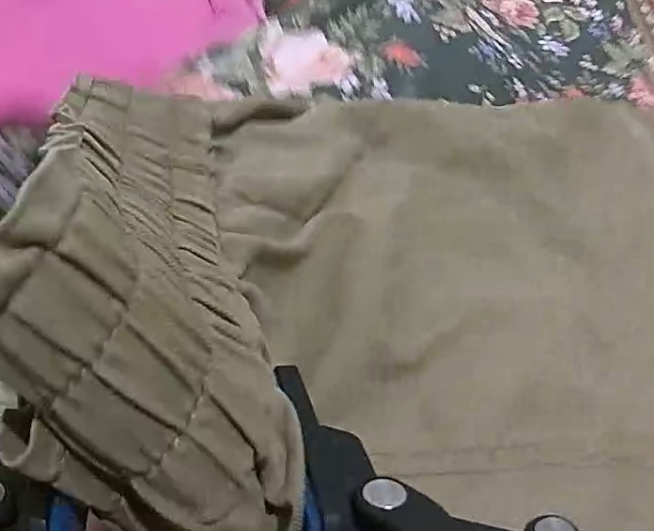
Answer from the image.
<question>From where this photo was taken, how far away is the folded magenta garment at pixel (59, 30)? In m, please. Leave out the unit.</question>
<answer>0.34</answer>
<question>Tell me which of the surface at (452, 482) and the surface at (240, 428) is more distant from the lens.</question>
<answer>surface at (452, 482)</answer>
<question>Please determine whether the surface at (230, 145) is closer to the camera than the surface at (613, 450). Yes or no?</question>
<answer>No</answer>
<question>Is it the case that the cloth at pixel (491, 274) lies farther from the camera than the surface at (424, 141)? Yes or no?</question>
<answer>No</answer>
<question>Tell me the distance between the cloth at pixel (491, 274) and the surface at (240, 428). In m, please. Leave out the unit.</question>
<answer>0.14</answer>
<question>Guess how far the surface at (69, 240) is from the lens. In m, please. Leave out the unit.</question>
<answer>0.08</answer>
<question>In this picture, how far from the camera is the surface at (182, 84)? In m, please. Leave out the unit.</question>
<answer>0.29</answer>
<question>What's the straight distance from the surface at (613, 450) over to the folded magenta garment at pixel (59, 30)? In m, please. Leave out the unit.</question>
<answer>0.39</answer>
